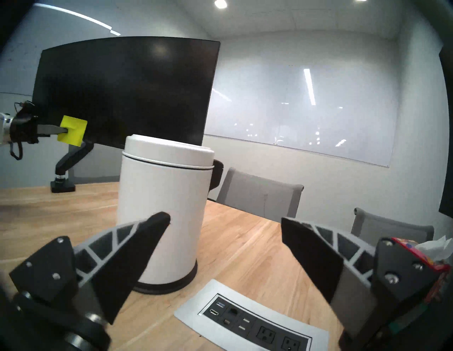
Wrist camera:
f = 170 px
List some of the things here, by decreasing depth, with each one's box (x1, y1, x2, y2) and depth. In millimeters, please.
1. whiteboard: [205, 60, 399, 167]; 1955 mm
2. gray mesh chair: [68, 144, 123, 184]; 1126 mm
3. gray mesh chair: [217, 167, 304, 222]; 917 mm
4. black monitor arm: [51, 141, 94, 193]; 604 mm
5. black monitor: [32, 37, 220, 148]; 478 mm
6. white trash can: [117, 134, 214, 294]; 258 mm

